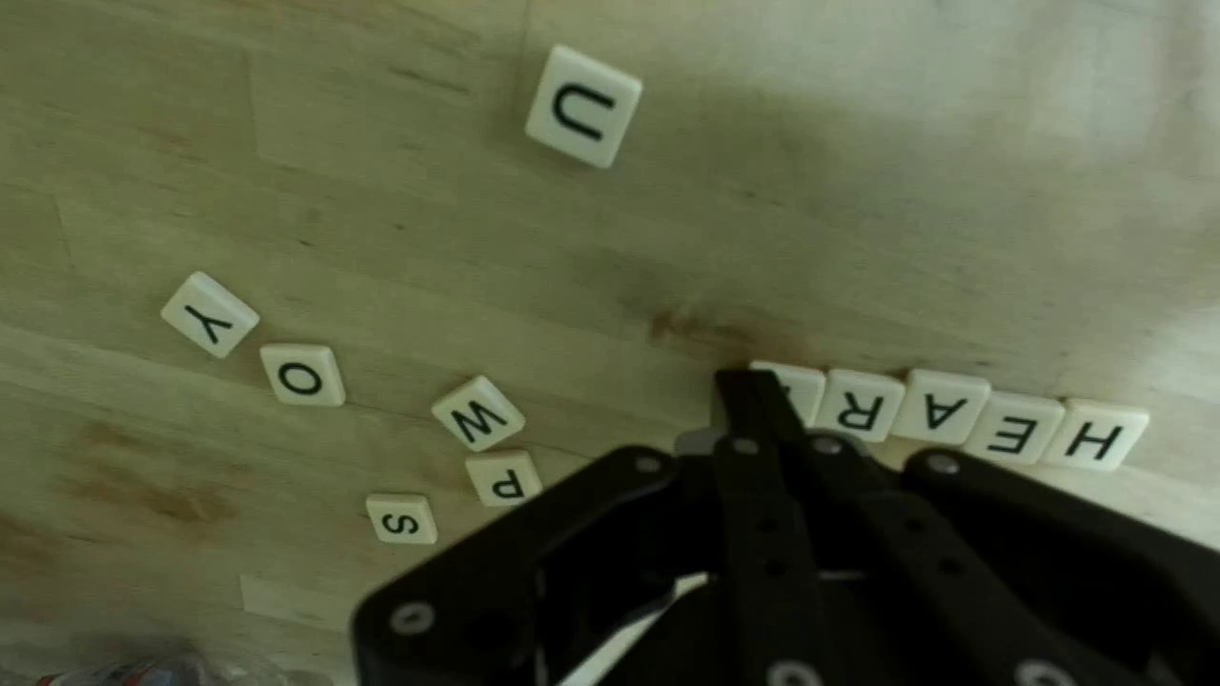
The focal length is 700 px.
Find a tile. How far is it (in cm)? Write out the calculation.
Position in the image: (586, 98)
Edges: (538, 88), (627, 126)
Apparent size = sqrt((627 - 538)^2 + (126 - 88)^2) = 97 px
True size: about 1.9 cm
Distance from the camera = focal length * true size / apparent size = 700 * 1.9 / 97 = 13.7 cm
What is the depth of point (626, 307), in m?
0.167
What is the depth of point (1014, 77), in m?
0.129
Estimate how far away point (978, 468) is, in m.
0.119
